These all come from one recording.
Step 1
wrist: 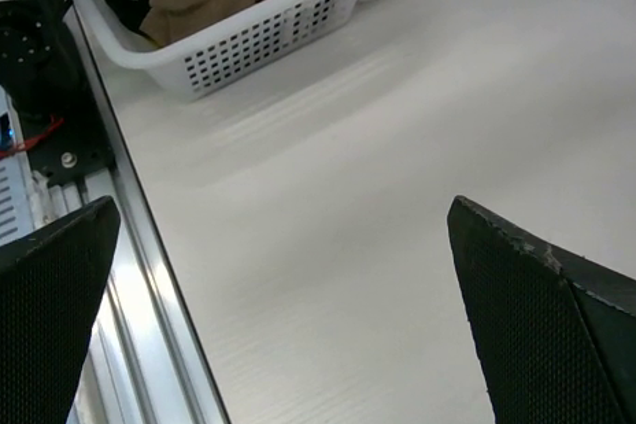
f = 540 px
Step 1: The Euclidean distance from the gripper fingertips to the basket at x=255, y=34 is 32.6 cm.
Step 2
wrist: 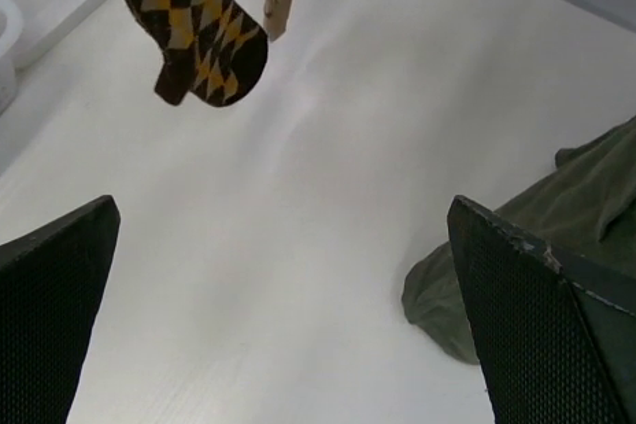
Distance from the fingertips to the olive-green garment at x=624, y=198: 14.7 cm.
